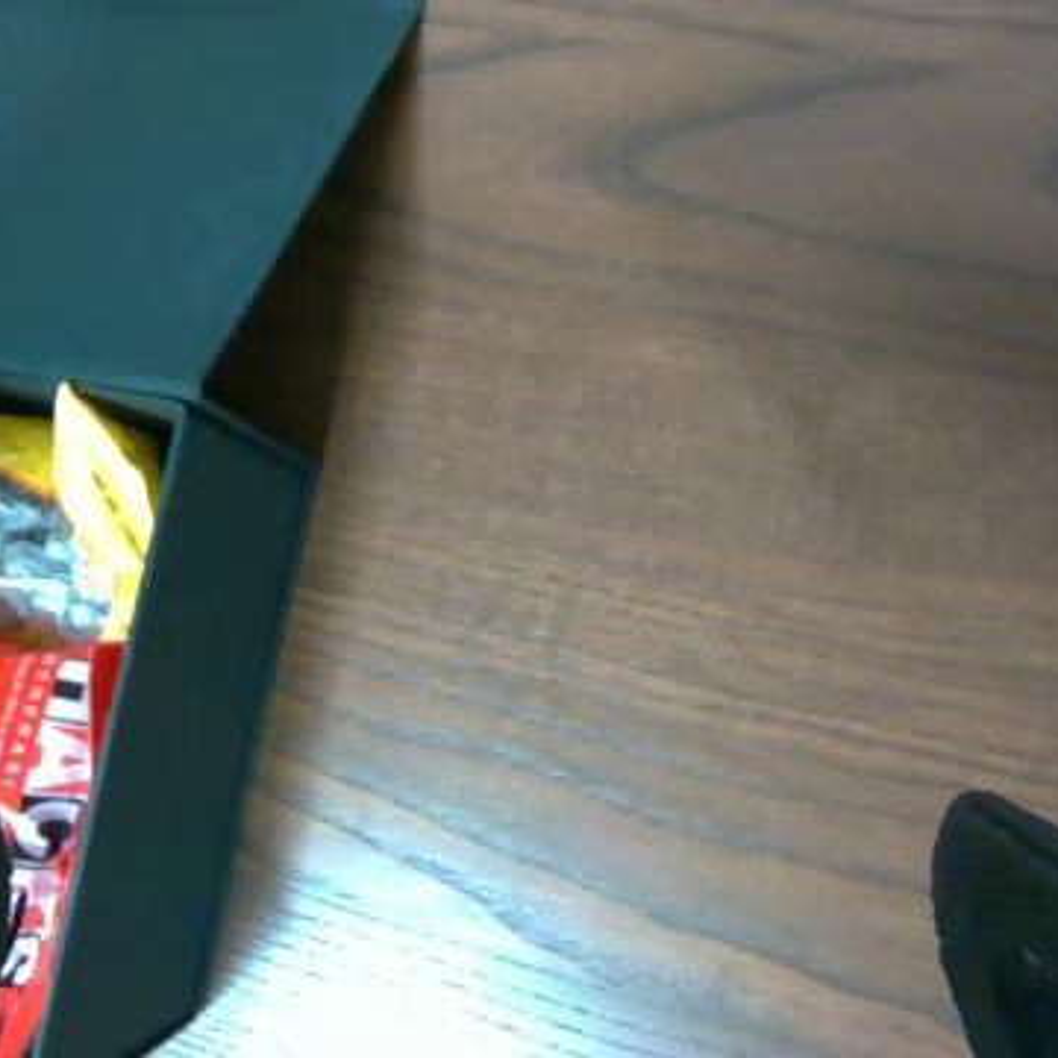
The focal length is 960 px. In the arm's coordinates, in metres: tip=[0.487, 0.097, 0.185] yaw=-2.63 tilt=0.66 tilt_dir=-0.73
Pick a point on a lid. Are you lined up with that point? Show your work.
Lid: at (30, 218)
Going straight down, the gripper lands at: (620, 767)
Gap right in the picture ~ -0.174 m
Gap up in the picture ~ 0.166 m
Picture right, in the arm's axes = (cos(yaw), sin(yaw)) = (cos(-2.63), sin(-2.63)) = (-0.872, -0.490)
Picture up, in the arm's axes = (-sin(yaw), cos(yaw)) = (0.490, -0.872)
Move = gap right * picture right + gap up * picture up = -0.174 * (-0.872, -0.490) + 0.166 * (0.490, -0.872) = (0.233, -0.059) m
Target = tip + move = (0.487, 0.097) + (0.233, -0.059) = (0.720, 0.038) m
Distance to move = sqrt(0.233**2 + (-0.059)**2) = 0.240 m
Lined up (within 0.02 m)? 0.240 >= 0.02, so no
